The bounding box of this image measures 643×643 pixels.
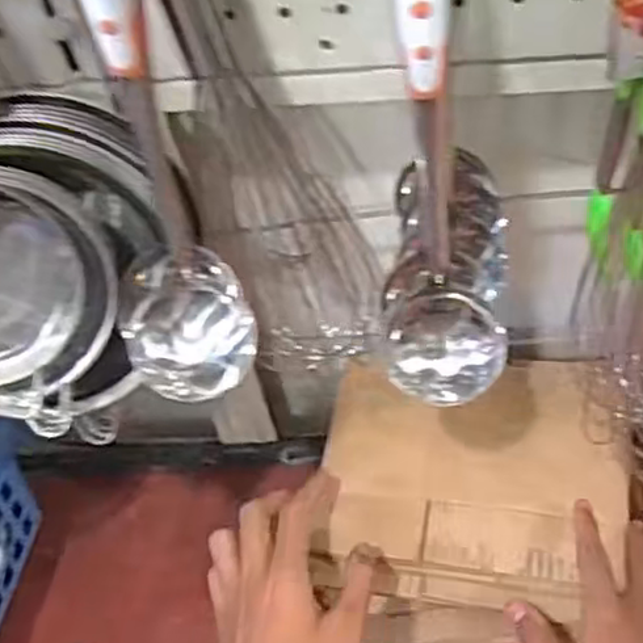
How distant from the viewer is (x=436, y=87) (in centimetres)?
32.9

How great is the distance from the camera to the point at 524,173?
0.546 m

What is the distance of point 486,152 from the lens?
52.6 cm

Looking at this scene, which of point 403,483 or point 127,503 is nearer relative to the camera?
point 403,483

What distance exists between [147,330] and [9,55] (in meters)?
0.176

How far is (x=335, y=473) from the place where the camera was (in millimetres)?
577

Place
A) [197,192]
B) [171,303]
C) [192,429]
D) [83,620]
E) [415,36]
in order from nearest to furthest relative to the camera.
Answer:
[415,36], [171,303], [197,192], [83,620], [192,429]

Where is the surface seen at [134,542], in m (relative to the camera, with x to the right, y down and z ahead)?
(-0.154, 0.183, 0.727)

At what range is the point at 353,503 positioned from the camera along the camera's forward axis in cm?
56.5

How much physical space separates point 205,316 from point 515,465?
0.267 metres

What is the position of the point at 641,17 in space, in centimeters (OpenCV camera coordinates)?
(15.4, -14.6, 38.7)

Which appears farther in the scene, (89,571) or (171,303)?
(89,571)

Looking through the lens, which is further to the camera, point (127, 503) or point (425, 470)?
point (127, 503)

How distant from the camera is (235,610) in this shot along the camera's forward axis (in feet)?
1.583

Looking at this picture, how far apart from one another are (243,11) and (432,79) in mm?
155

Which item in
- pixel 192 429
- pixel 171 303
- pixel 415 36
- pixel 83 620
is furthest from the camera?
pixel 192 429

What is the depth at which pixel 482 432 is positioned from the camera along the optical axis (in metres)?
0.591

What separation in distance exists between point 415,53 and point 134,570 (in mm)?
538

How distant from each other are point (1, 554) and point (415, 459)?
339 mm

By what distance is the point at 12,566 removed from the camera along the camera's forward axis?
2.365 ft

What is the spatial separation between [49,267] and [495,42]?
25.3cm

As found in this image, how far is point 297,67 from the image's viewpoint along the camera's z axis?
1.503ft

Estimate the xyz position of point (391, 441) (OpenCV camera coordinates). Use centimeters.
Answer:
(5.0, 8.3, 58.8)
